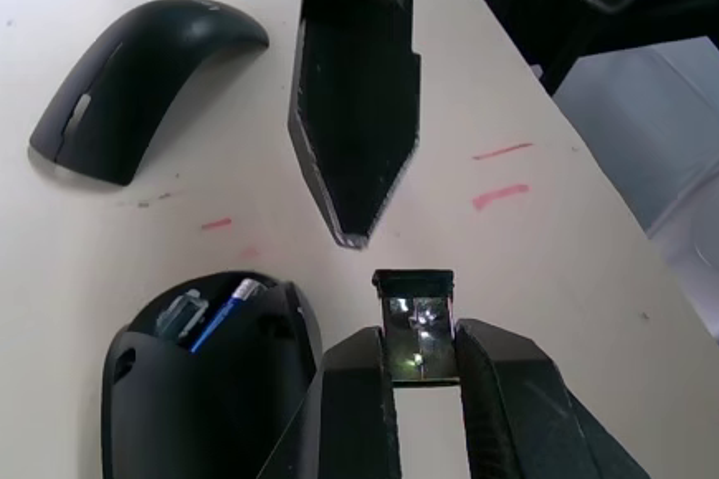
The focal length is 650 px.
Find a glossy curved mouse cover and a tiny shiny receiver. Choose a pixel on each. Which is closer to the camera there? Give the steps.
Glossy curved mouse cover: pixel (139, 83), depth ≈ 24.8 cm
Tiny shiny receiver: pixel (419, 329), depth ≈ 10.0 cm
Compare the depths: 10.0 < 24.8
Answer: tiny shiny receiver
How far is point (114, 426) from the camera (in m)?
0.163
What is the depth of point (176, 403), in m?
0.160
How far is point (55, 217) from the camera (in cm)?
24.0
